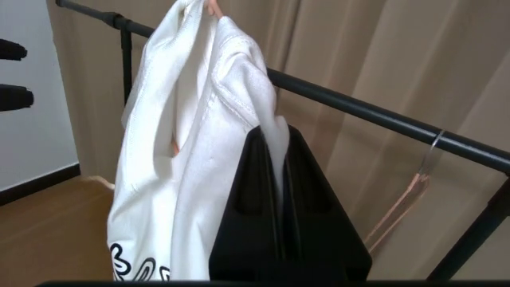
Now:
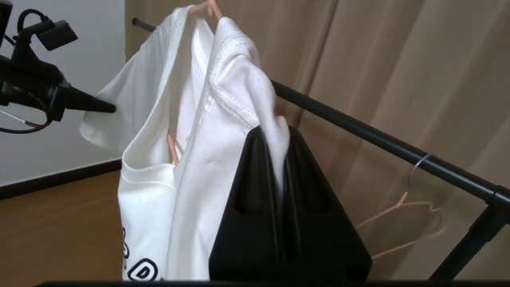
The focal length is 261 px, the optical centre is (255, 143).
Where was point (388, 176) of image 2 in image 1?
[372, 150]
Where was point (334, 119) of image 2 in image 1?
[325, 98]
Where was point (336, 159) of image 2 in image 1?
[316, 139]
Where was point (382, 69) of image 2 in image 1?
[359, 38]
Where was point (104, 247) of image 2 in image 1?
[68, 266]
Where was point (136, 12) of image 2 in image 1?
out of view
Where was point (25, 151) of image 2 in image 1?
out of view
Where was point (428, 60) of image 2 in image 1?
[408, 24]
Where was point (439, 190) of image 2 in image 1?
[425, 159]
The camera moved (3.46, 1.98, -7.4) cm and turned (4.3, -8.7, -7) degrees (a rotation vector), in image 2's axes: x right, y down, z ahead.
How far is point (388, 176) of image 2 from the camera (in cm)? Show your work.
Match in image 1: (372, 150)
Lens distortion: small
Without the rotation = (372, 150) rotated by (-4.3, 8.7, 7) degrees = (421, 189)
Disparity in x = 421 - 388 = 33 px
Pixels from centre = 421 - 255 = 166 px
Depth = (focal length * move right - pixels from centre * move ahead) / disparity = (261 * 3.46 - 166 * (-7.4)) / 33 = (903.06 - (-1228.4)) / 33 = 2131.46 / 33 = 64.6 cm
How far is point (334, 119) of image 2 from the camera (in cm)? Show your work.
Match in image 1: (325, 98)
Lens distortion: small
Without the rotation = (325, 98) rotated by (-4.3, 8.7, 7) degrees = (373, 128)
Disparity in x = 373 - 334 = 39 px
Pixels from centre = 373 - 255 = 118 px
Depth = (focal length * move right - pixels from centre * move ahead) / disparity = (261 * 3.46 - 118 * (-7.4)) / 39 = (903.06 - (-873.2)) / 39 = 1776.26 / 39 = 45.5 cm
